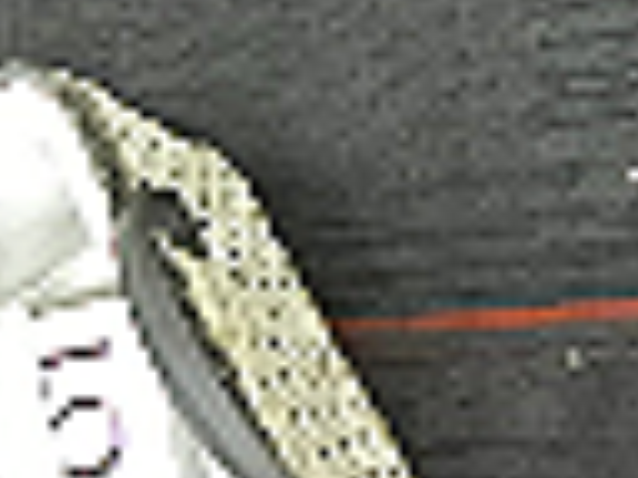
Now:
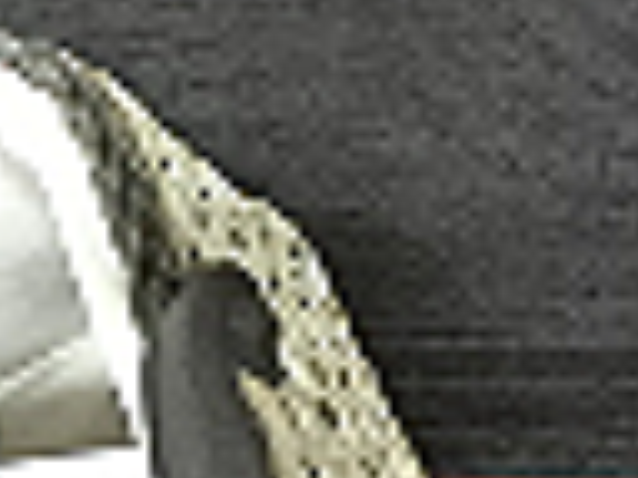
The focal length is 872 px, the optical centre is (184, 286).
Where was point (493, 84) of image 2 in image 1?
[358, 50]
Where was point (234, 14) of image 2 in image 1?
[177, 8]
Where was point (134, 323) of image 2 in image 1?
[110, 230]
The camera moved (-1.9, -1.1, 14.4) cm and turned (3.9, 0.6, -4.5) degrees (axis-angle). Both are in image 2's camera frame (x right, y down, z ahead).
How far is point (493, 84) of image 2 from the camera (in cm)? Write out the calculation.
In image 1: (358, 50)
Lens distortion: small
Without the rotation = (358, 50) rotated by (-3.9, -0.6, 4.5) degrees = (361, 127)
Shift in x = 361 − 493 = -132 px
Pixels from centre = 361 − 184 = 177 px
Depth = (focal length × move right − pixels from centre × move ahead) / shift = (872 × (-1.9) − 177 × 14.4) / (-132) = (-1656.8 − 2548.8) / (-132) = -4205.6 / (-132) = 31.9 cm
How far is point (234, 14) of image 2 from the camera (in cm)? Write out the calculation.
In image 1: (177, 8)
Lens distortion: small
Without the rotation = (177, 8) rotated by (-3.9, -0.6, 4.5) degrees = (187, 72)
Shift in y = 72 − 14 = 58 px
Pixels from centre = 72 − 286 = -214 px
Depth = (focal length × move down − pixels from centre × move ahead) / shift = (872 × (-1.1) − (-214) × 14.4) / 58 = (-959.2 − (-3081.6)) / 58 = 2122.4 / 58 = 36.6 cm
